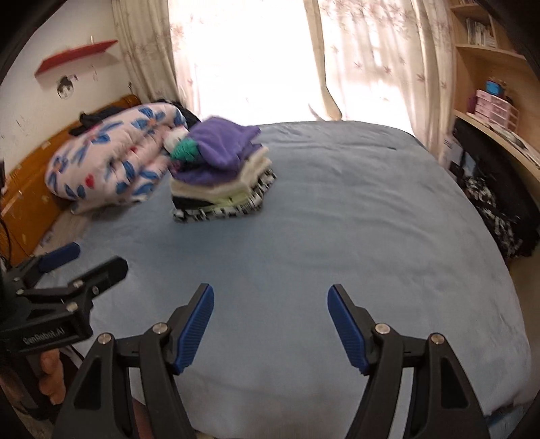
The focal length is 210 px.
How far back from the lens is pixel (222, 284)? A rough figure will do. Tell me briefly.
Answer:
44 cm or so.
How far back from the lens is pixel (103, 164)? A rough figure will do. Tell me briefly.
Answer:
55 cm or so.
How far back from the lens is pixel (214, 370)? A rough figure will do. Tell me briefly.
Answer:
30 cm or so.
How far back from the lens is pixel (335, 93)? A rough figure will do. Tell me briefly.
Answer:
100 cm or so.
How far back from the lens is pixel (187, 331)? A rough figure will do. Tell me briefly.
Answer:
8 cm or so.
How far back from the lens is pixel (328, 173)? A rough figure will do. Tell me briefly.
Answer:
70 cm or so.
Pixel (187, 331) is how far from pixel (214, 370)? A rough figure will do. Tell me briefly.
Answer:
It's about 31 cm.
Report the depth value at pixel (303, 396). A rough figure will do. Tell me briefly.
Answer:
Around 25 cm.
